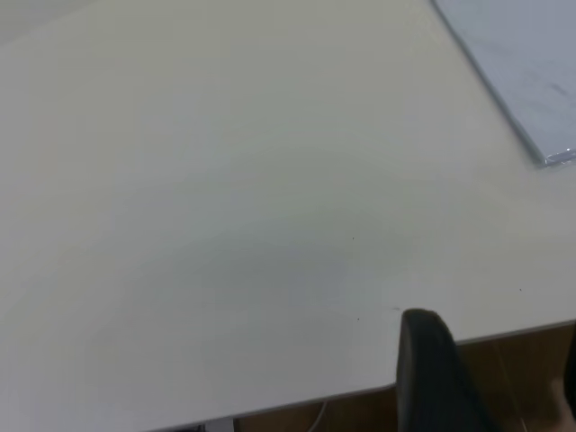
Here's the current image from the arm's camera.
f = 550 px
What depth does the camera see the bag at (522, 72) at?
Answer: 562 millimeters
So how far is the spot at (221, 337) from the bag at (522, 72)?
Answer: 395 millimeters
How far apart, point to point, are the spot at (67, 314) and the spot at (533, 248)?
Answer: 414 millimeters
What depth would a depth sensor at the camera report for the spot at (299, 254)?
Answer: 501 millimeters
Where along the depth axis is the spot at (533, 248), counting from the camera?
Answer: 489 millimeters
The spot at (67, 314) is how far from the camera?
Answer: 492 millimeters
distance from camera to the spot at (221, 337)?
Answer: 474 millimeters
